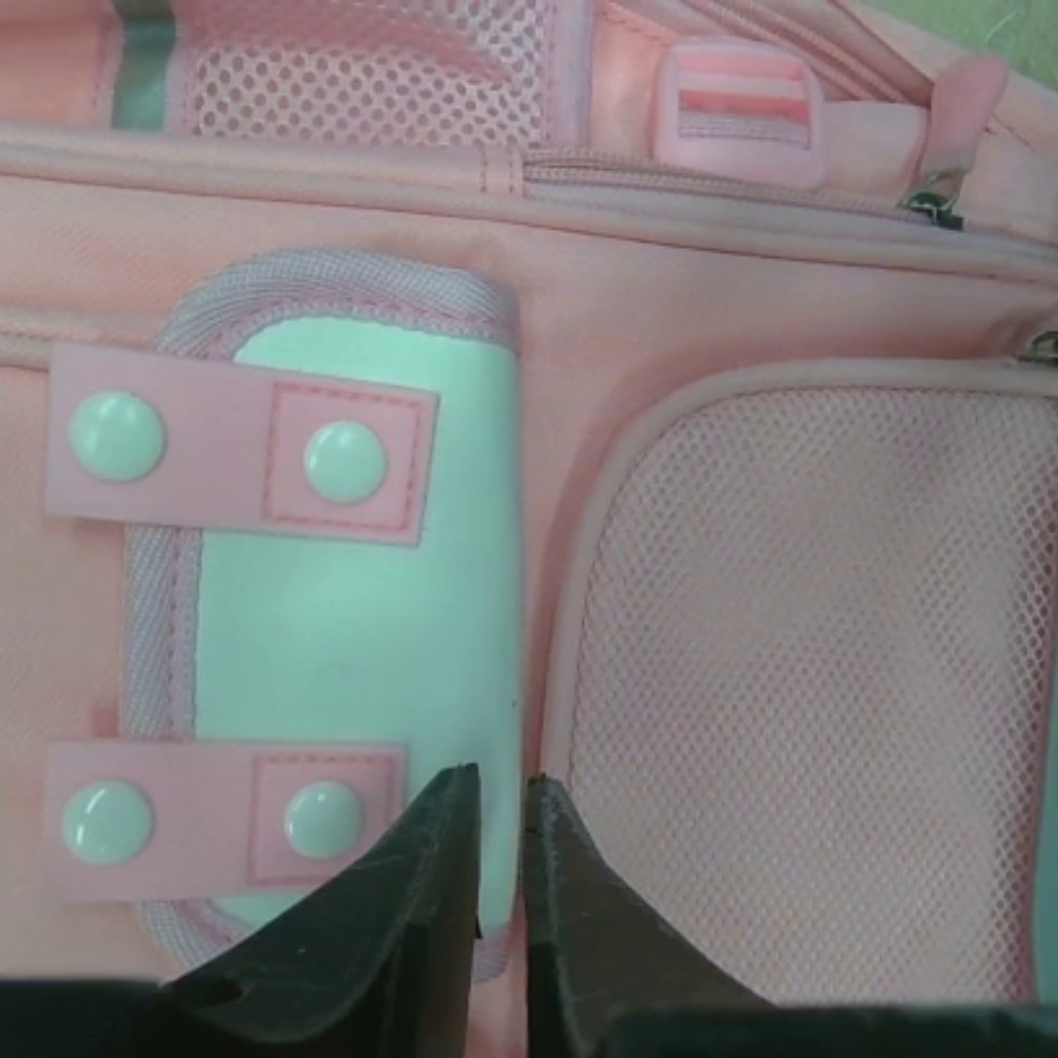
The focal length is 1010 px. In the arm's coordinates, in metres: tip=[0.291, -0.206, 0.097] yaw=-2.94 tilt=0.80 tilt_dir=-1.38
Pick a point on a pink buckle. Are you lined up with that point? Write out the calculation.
Pink buckle: pixel (738, 104)
Spot straight below the gripper: (506, 760)
Offset right in the image ≈ 0.043 m
Offset up in the image ≈ 0.123 m
Image right, in the arm's axes = (cos(yaw), sin(yaw)) = (cos(-2.94), sin(-2.94)) = (-0.980, -0.200)
Image up, in the arm's axes = (-sin(yaw), cos(yaw)) = (0.200, -0.980)
Move = offset right * image right + offset up * image up = 0.043 * (-0.980, -0.200) + 0.123 * (0.200, -0.980) = (-0.018, -0.129) m
Target = tip + move = (0.291, -0.206) + (-0.018, -0.129) = (0.273, -0.335) m
Distance to move = sqrt((-0.018)^2 + (-0.129)^2) = 0.130 m
Lined up (within 0.02 m)? 0.130 >= 0.02, so no
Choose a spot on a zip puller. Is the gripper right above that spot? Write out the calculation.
Zip puller: pixel (968, 91)
Spot straight below the gripper: (506, 760)
Offset right in the image ≈ 0.091 m
Offset up in the image ≈ 0.129 m
Image right, in the arm's axes = (cos(yaw), sin(yaw)) = (cos(-2.94), sin(-2.94)) = (-0.980, -0.200)
Image up, in the arm's axes = (-sin(yaw), cos(yaw)) = (0.200, -0.980)
Move = offset right * image right + offset up * image up = 0.091 * (-0.980, -0.200) + 0.129 * (0.200, -0.980) = (-0.063, -0.145) m
Target = tip + move = (0.291, -0.206) + (-0.063, -0.145) = (0.228, -0.351) m
Distance to move = sqrt((-0.063)^2 + (-0.145)^2) = 0.158 m
Lined up (within 0.02 m)? 0.158 >= 0.02, so no
